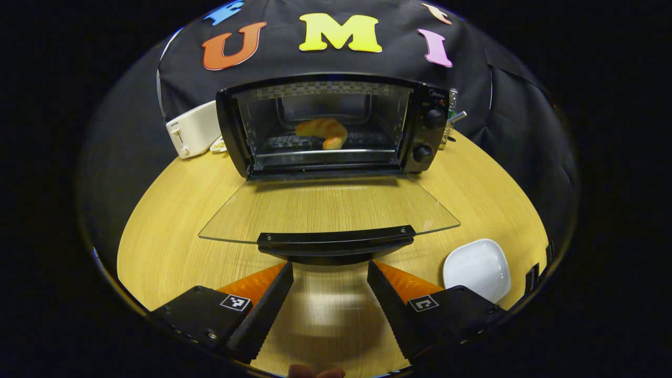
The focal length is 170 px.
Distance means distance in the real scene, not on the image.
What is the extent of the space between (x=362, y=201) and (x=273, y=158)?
156 millimetres

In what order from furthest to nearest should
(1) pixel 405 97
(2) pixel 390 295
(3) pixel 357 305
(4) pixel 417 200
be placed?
(4) pixel 417 200 > (1) pixel 405 97 > (3) pixel 357 305 > (2) pixel 390 295

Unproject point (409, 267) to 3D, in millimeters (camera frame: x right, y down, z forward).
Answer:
(84, 95, 161)

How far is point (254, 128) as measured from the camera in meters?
0.236

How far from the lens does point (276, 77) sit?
0.462ft

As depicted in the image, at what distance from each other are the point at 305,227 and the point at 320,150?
0.131 meters

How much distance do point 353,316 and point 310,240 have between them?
105 millimetres

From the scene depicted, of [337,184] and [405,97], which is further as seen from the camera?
[337,184]

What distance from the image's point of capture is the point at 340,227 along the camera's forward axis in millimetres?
206

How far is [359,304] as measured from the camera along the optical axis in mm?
133

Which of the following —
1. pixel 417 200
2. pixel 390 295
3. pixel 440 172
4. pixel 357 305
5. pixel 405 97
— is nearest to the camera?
pixel 390 295

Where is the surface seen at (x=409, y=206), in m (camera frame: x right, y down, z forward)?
(0.109, 0.021, 0.228)

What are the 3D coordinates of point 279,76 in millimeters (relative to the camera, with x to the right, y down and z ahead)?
(-65, -154, 140)

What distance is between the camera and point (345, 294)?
14.3 centimetres

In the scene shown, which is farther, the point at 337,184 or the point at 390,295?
the point at 337,184

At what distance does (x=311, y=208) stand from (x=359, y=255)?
0.126 metres

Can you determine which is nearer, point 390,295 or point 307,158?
point 390,295

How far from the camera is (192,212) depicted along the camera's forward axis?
21.9cm

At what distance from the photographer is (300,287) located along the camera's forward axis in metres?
0.149

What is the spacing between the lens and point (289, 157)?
0.248 meters

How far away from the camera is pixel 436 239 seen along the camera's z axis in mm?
185

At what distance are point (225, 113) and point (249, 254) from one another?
0.212 metres

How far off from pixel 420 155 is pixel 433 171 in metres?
0.108
